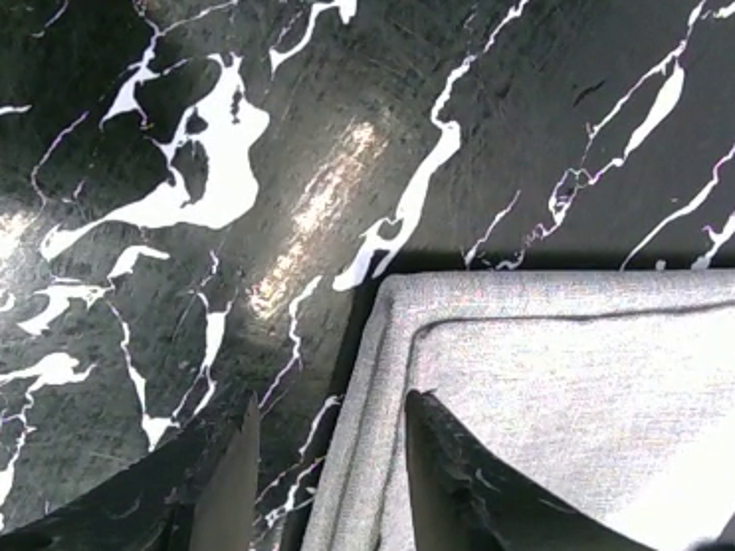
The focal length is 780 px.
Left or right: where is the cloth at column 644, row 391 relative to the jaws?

Right for the cloth at column 644, row 391.

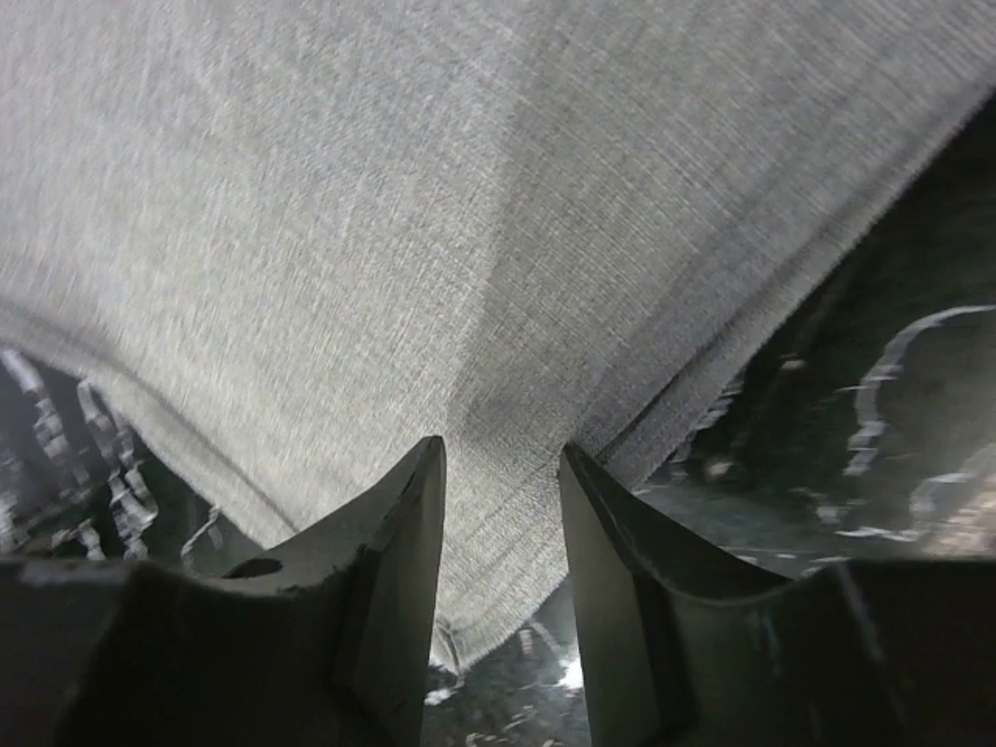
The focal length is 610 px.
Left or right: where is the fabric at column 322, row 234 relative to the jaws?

Left for the fabric at column 322, row 234.

